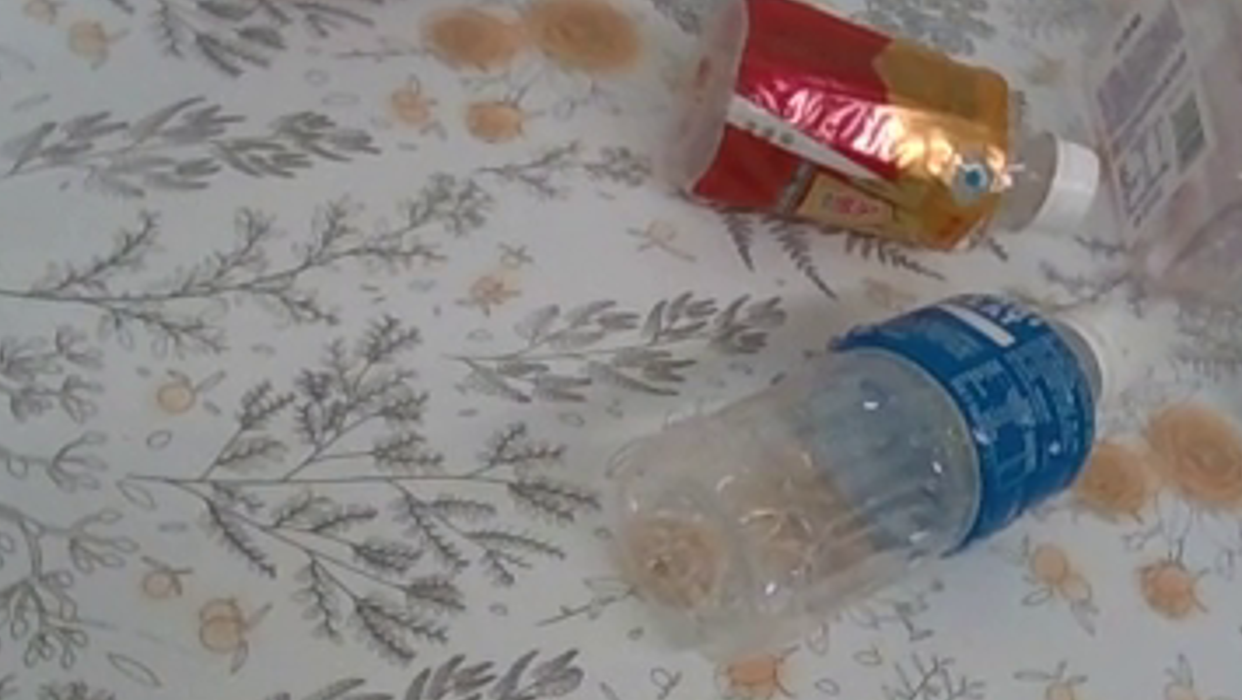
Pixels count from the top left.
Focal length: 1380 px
How wide should I open the fingers to get around the blue-labelled bottle at (792, 505)? Tell me briefly.
Answer: About 5.9 cm, judging by the image.
If I'm looking through this camera, how far away is the blue-labelled bottle at (792, 505)? Tell me briefly.
Answer: Approximately 38.0 cm.
